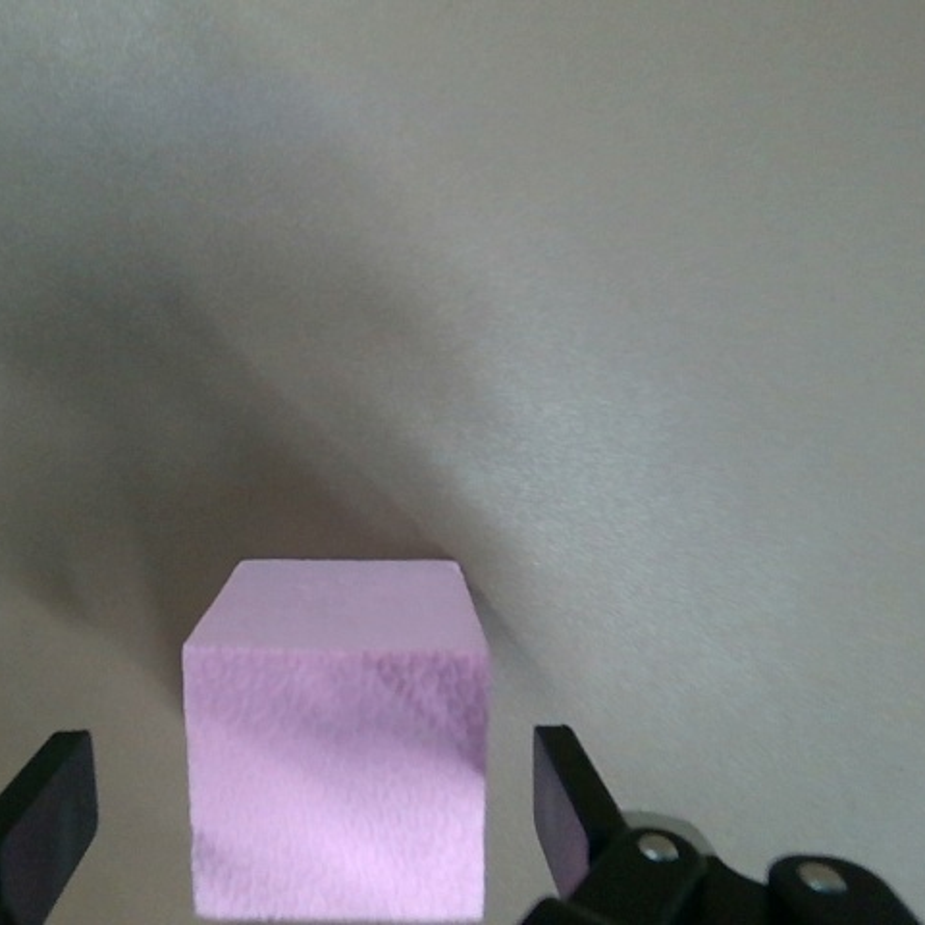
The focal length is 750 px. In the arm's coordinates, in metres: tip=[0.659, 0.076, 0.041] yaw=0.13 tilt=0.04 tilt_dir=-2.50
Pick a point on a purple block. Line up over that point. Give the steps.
Purple block: pixel (336, 675)
Spot straight below the gripper: (315, 737)
Offset right in the picture: about 0.006 m
Offset up in the picture: about 0.025 m
Picture right, in the arm's axes = (cos(yaw), sin(yaw)) = (cos(0.13), sin(0.13)) = (0.992, 0.130)
Picture up, in the arm's axes = (-sin(yaw), cos(yaw)) = (-0.130, 0.992)
Move = offset right * picture right + offset up * picture up = 0.006 * (0.992, 0.130) + 0.025 * (-0.130, 0.992) = (0.003, 0.026) m
New position = tip + move = (0.659, 0.076) + (0.003, 0.026) = (0.662, 0.102) m
Length of the move = sqrt(0.003^2 + 0.026^2) = 0.026 m
Lined up before the move (within 0.02 m)? 0.026 >= 0.02, so no
